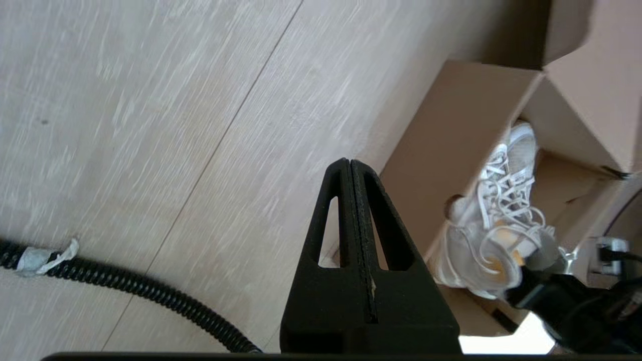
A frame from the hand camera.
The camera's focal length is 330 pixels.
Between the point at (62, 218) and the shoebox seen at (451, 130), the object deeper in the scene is the shoebox seen at (451, 130).
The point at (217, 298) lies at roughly 335 mm from the camera.
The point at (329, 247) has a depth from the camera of 373 mm.
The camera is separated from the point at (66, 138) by 214 mm.
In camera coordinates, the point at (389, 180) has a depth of 366 mm.
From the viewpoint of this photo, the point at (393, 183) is 359 mm away.
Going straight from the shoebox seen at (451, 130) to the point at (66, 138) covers 319 mm.
